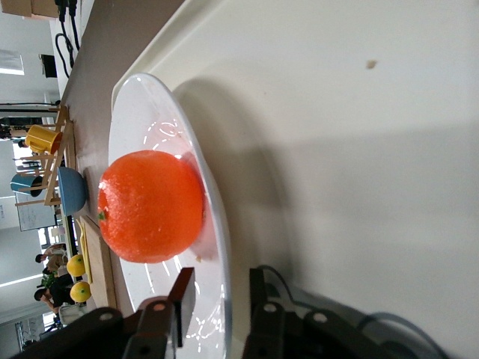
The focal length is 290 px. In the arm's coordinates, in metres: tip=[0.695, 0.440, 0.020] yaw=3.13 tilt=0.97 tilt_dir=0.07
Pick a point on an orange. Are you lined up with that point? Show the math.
Orange: at (150, 194)
Where the gripper would land if it went straight down: (240, 279)
Gap right in the picture: about -0.031 m
Gap up in the picture: about 0.052 m
Picture right, in the arm's axes = (cos(yaw), sin(yaw)) = (cos(3.13), sin(3.13)) = (-1.000, 0.012)
Picture up, in the arm's axes = (-sin(yaw), cos(yaw)) = (-0.012, -1.000)
Move = gap right * picture right + gap up * picture up = -0.031 * (-1.000, 0.012) + 0.052 * (-0.012, -1.000) = (0.030, -0.052) m
New position = tip + move = (0.695, 0.440) + (0.030, -0.052) = (0.725, 0.388) m
Length of the move = sqrt(0.030^2 + (-0.052)^2) = 0.060 m
Lined up (within 0.02 m)? 0.060 >= 0.02, so no
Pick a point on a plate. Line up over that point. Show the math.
Plate: at (148, 120)
Where the gripper would land if it went straight down: (240, 279)
Gap right in the picture: about -0.095 m
Gap up in the picture: about 0.095 m
Picture right, in the arm's axes = (cos(yaw), sin(yaw)) = (cos(3.13), sin(3.13)) = (-1.000, 0.012)
Picture up, in the arm's axes = (-sin(yaw), cos(yaw)) = (-0.012, -1.000)
Move = gap right * picture right + gap up * picture up = -0.095 * (-1.000, 0.012) + 0.095 * (-0.012, -1.000) = (0.094, -0.096) m
New position = tip + move = (0.695, 0.440) + (0.094, -0.096) = (0.789, 0.344) m
Length of the move = sqrt(0.094^2 + (-0.096)^2) = 0.134 m
Already lined up (within 0.02 m)? 0.134 >= 0.02, so no
